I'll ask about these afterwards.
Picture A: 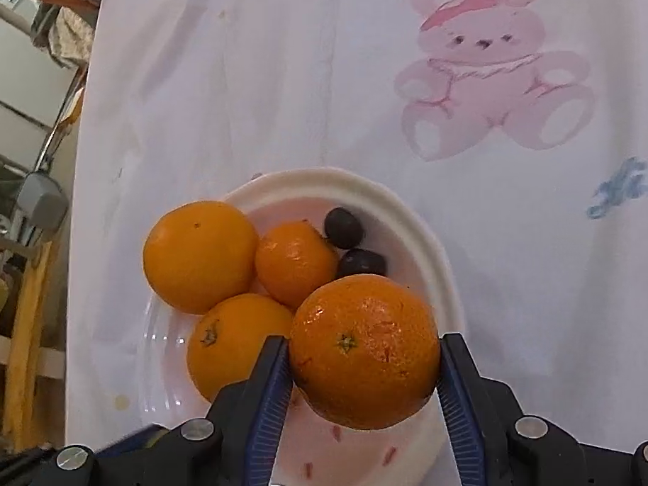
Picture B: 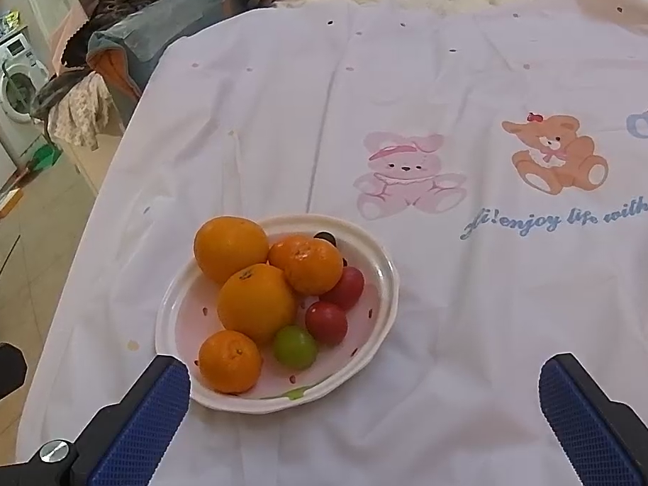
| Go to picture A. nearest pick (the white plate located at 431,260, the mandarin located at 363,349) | The mandarin |
